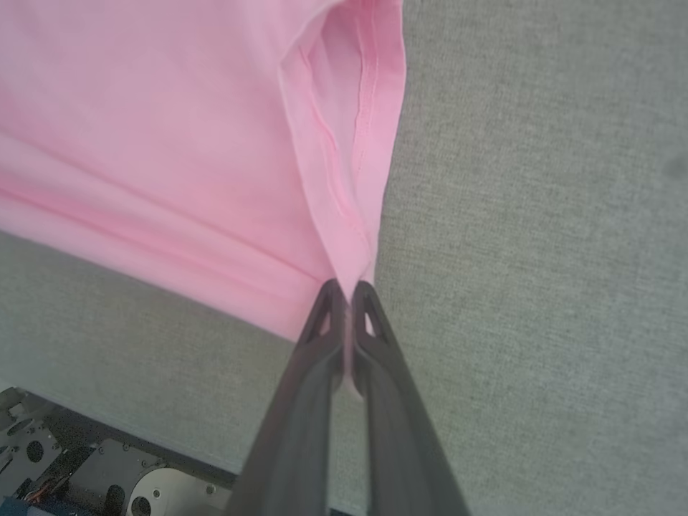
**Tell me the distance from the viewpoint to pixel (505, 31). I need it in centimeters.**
Approximately 15.3 centimeters.

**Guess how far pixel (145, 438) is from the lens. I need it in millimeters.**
About 175 millimeters from the camera.

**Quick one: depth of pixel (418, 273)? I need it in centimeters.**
Its depth is about 15.1 centimeters.

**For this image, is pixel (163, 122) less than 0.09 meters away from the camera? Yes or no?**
No

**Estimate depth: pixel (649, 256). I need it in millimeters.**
Somewhere near 138 millimeters.

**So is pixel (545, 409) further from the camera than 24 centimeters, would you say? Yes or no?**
No

